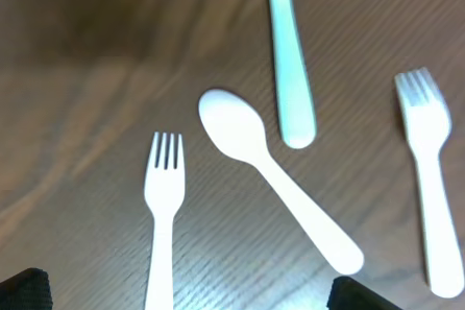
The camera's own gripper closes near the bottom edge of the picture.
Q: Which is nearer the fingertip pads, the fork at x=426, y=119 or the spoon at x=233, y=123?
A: The spoon
